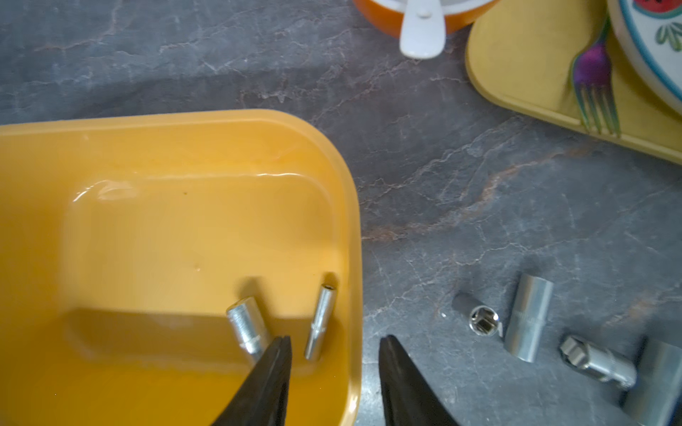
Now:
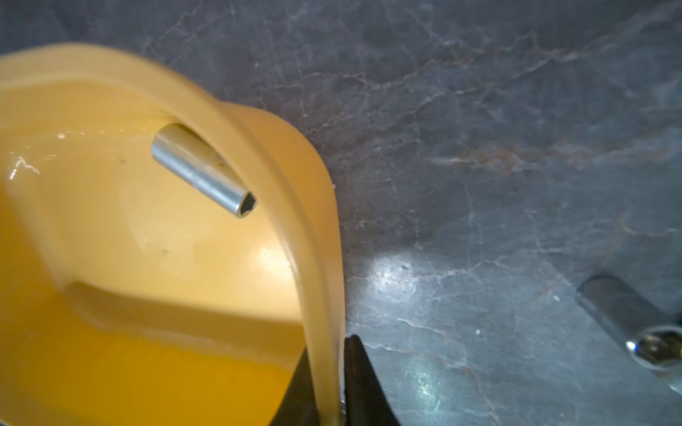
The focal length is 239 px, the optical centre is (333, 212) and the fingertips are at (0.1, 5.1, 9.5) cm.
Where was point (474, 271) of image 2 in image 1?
[392, 306]
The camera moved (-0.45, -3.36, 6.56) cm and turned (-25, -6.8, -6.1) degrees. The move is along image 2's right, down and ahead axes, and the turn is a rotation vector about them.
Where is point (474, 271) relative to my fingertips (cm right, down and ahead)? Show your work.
In image 1: (392, 306)
Lens distortion: small, but non-square pixels can throw off triangulation
Depth by eye ≈ 10.8 cm
Right of the camera ≈ 6.4 cm
Down from the camera ≈ 2.5 cm
From the fingertips = (right, down, depth) - fingertips = (6.4, 2.5, 10.8) - (0.1, 5.1, 9.5) = (6.3, -2.6, 1.3) cm
Is that point where the fingertips would close? no
